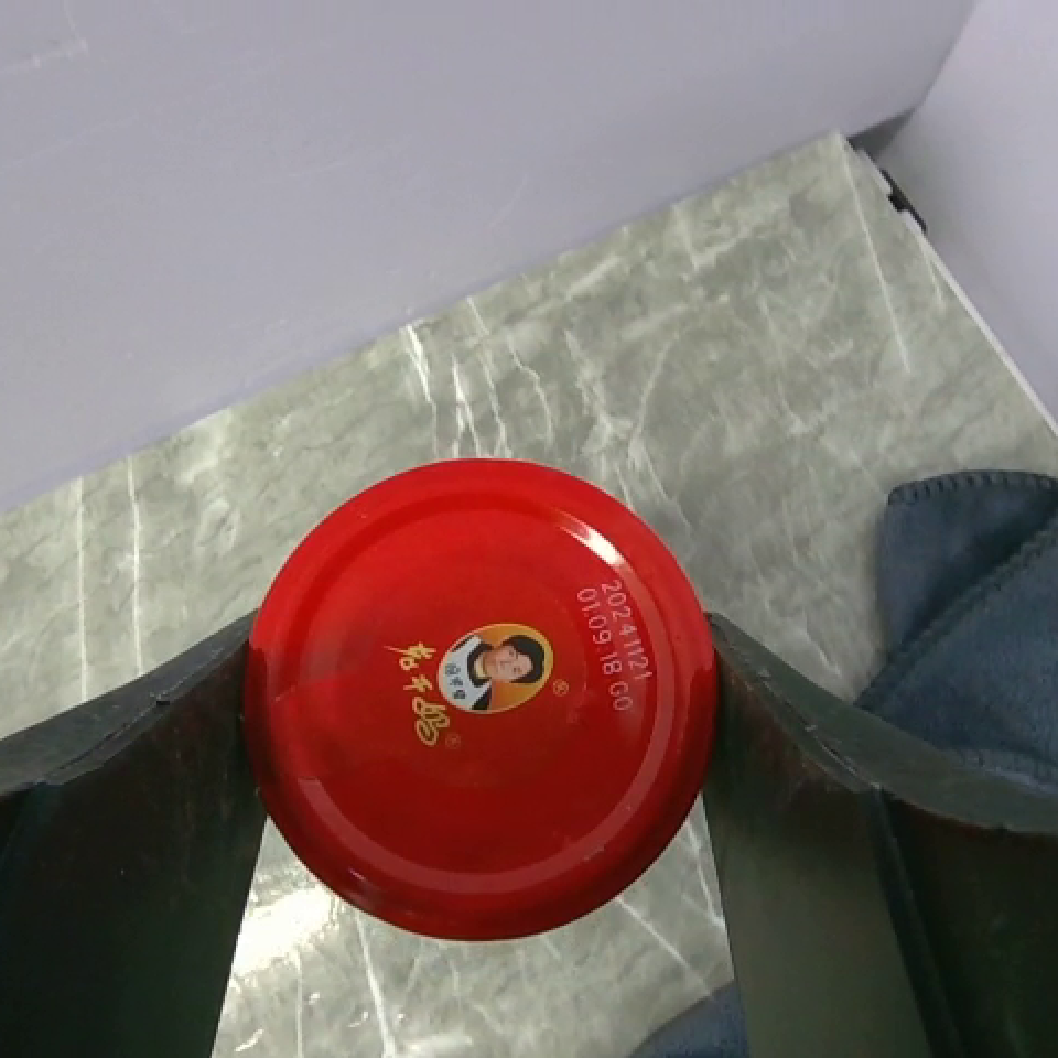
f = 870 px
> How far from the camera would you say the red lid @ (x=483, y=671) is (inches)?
4.6
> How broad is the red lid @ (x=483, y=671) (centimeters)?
6.4
